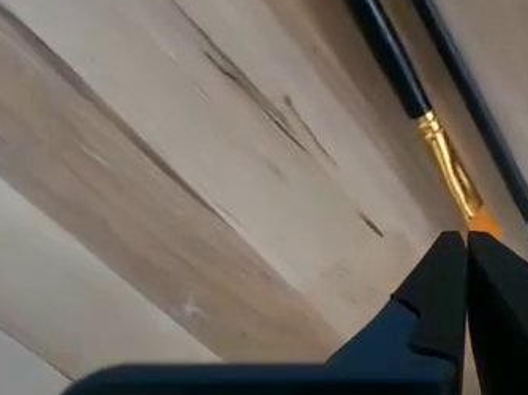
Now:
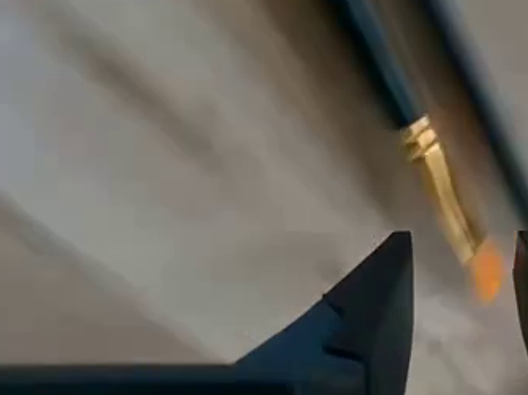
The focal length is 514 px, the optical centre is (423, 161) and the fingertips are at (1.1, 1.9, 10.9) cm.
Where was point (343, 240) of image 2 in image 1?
[373, 197]
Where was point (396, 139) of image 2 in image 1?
[415, 124]
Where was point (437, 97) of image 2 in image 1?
[445, 94]
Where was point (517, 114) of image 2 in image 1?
[502, 110]
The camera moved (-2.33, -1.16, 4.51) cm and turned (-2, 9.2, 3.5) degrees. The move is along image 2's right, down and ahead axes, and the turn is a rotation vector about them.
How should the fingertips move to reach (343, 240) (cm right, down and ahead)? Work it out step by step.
Match in image 1: (373, 197)
Lens distortion: small
Without the rotation = (373, 197) rotated by (2, -9.2, -3.5) degrees = (290, 185)
Shift in y = 185 - 240 = -55 px
Pixels from centre = 185 - 161 = 24 px
Depth = (focal length · move down - pixels from centre · move ahead) / shift = (514 · (-1.16) - 24 · 4.51) / (-55) = (-596.24 - 108.24) / (-55) = -704.48 / (-55) = 12.8 cm
Right of the camera = (x - centre x) · depth / focal length = (343 - 423) · 12.8 / 514 = -2.0 cm
Down from the camera = (y - centre y) · depth / focal length = (240 - 161) · 12.8 / 514 = 2.0 cm
From the fingertips = (right, down, depth) - fingertips = (-2.0, 2.0, 12.8) - (1.1, 1.9, 10.9) = (-3.1, 0.1, 1.9) cm
If I closed now, would that point be between the fingertips? no
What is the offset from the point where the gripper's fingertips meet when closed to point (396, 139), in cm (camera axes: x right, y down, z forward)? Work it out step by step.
Match in image 1: (415, 124)
Lens distortion: small
Without the rotation = (415, 124) rotated by (2, -9.2, -3.5) degrees = (329, 108)
Shift in x = 329 - 396 = -67 px
Pixels from centre = 329 - 423 = -94 px
Depth = (focal length · move right - pixels from centre · move ahead) / shift = (514 · (-2.33) - (-94) · 4.51) / (-67) = (-1197.62 - (-423.94)) / (-67) = -773.68 / (-67) = 11.5 cm
Right of the camera = (x - centre x) · depth / focal length = (396 - 423) · 11.5 / 514 = -0.6 cm
Down from the camera = (y - centre y) · depth / focal length = (139 - 161) · 11.5 / 514 = -0.5 cm
From the fingertips = (right, down, depth) - fingertips = (-0.6, -0.5, 11.5) - (1.1, 1.9, 10.9) = (-1.7, -2.4, 0.6) cm
If I closed now, would that point be between the fingertips? no
